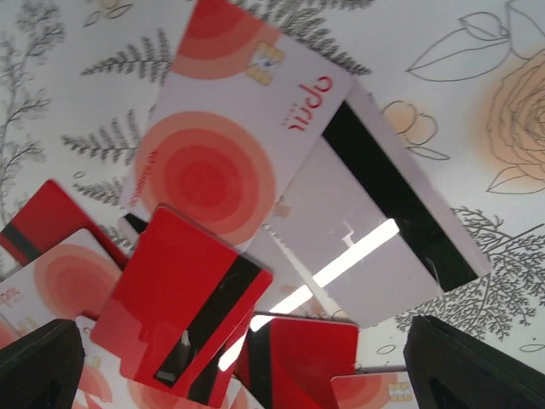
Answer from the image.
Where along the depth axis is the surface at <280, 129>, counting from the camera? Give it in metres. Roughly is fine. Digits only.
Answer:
0.12
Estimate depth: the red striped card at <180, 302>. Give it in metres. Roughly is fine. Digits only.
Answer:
0.16
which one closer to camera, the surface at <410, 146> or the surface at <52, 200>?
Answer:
surface at <410, 146>
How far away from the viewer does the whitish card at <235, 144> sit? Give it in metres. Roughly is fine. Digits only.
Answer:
0.13
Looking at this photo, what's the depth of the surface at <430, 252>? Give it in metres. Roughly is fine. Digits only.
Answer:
0.13
